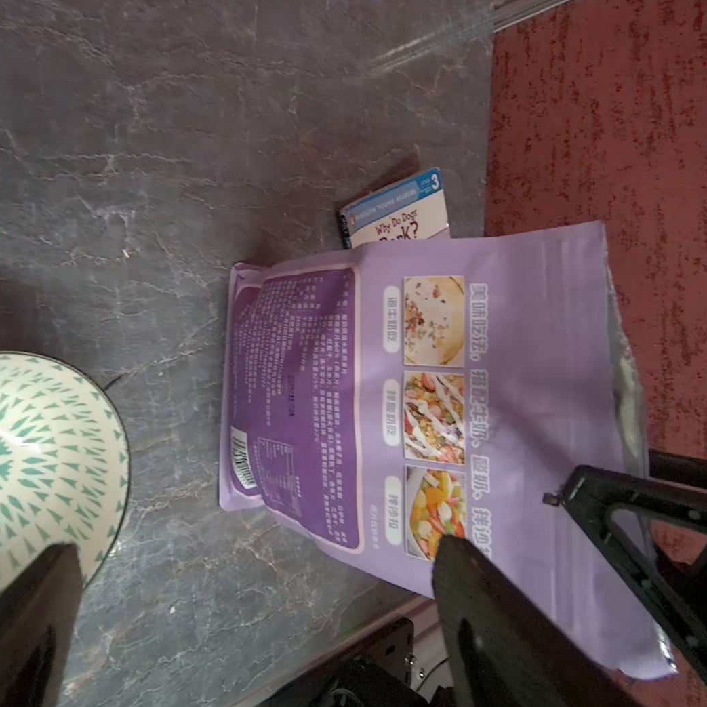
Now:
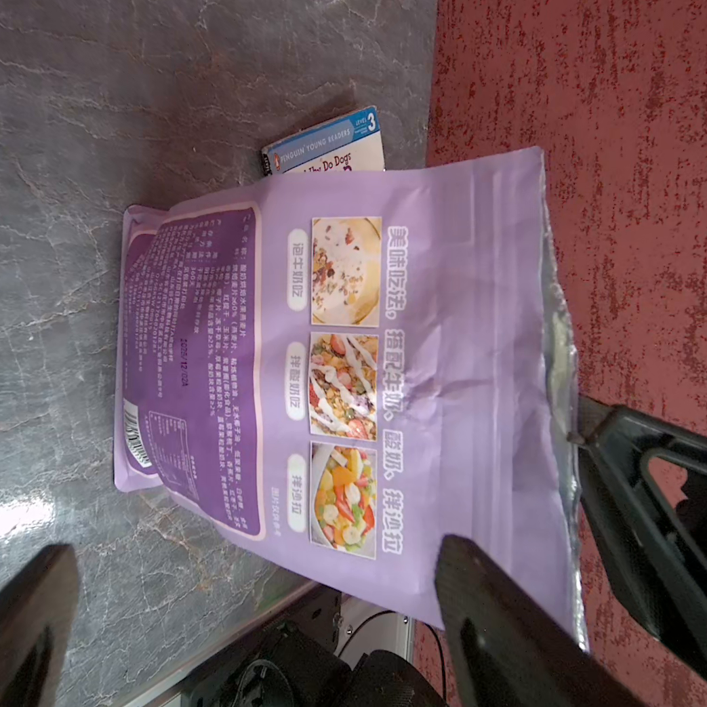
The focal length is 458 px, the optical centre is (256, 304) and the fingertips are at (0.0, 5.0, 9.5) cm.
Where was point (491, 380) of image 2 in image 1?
[567, 414]
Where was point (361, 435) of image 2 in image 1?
[451, 460]
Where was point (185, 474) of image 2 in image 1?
[289, 493]
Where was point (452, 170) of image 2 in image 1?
[525, 238]
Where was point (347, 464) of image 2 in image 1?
[439, 485]
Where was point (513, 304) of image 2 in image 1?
[584, 350]
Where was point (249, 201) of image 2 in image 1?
[347, 262]
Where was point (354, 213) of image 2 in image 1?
[440, 272]
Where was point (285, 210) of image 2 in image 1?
[380, 270]
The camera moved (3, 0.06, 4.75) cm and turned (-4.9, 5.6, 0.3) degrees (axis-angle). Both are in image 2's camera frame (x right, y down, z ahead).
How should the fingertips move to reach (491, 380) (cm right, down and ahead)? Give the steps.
Same point in image 1: (567, 414)
Lens distortion: small, but non-square pixels can throw off triangulation
Depth by eye ≈ 15.7 cm
Right of the camera ≈ 8.1 cm
Down from the camera ≈ 2.4 cm
Offset = (right, down, depth) - fingertips = (8.1, 2.4, 15.7) - (0.0, 5.0, 9.5) = (8.1, -2.6, 6.2) cm
Between the fingers? no
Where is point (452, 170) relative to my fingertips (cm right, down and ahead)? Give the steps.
Same point in image 1: (525, 238)
Lens distortion: small, but non-square pixels can throw off triangulation
Depth by eye ≈ 16.9 cm
Right of the camera ≈ 7.2 cm
Down from the camera ≈ -4.6 cm
Offset = (right, down, depth) - fingertips = (7.2, -4.6, 16.9) - (0.0, 5.0, 9.5) = (7.2, -9.6, 7.4) cm
Between the fingers? no
